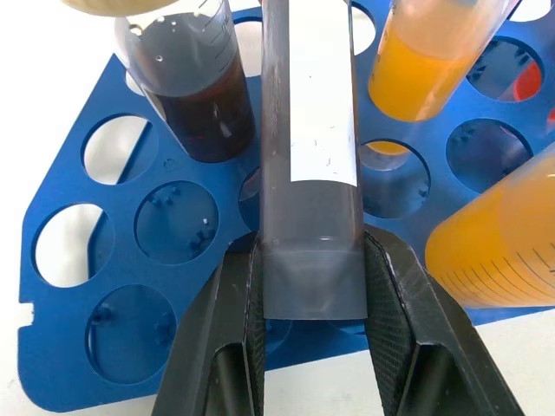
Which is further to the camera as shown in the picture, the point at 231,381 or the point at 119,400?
the point at 119,400

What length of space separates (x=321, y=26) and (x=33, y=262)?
11.7 centimetres

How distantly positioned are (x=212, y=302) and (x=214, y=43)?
0.057 metres

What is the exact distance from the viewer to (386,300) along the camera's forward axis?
70 mm

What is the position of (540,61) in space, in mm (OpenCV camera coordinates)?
(96, -55, 125)

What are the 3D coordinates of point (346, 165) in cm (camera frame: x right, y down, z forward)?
(1.7, -1.1, 8.8)

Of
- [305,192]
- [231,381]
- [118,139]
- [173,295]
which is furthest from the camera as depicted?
[118,139]

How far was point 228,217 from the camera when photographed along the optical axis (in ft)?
0.371

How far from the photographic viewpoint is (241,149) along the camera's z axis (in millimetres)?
120

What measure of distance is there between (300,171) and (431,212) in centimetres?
5.1

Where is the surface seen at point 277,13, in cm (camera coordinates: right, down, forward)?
(0.0, -5.6, 9.7)

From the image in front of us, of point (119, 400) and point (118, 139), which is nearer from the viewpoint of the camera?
point (119, 400)

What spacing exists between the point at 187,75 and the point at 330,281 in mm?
60

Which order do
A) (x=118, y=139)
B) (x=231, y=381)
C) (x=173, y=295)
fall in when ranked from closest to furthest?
1. (x=231, y=381)
2. (x=173, y=295)
3. (x=118, y=139)

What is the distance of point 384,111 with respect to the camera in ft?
0.397

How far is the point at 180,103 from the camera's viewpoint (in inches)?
3.54

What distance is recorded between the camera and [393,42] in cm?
10.2

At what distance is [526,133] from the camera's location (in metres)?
0.117

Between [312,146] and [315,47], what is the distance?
0.093 feet

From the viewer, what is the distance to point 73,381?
0.101 metres

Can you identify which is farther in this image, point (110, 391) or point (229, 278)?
point (110, 391)

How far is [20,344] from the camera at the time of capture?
105 mm
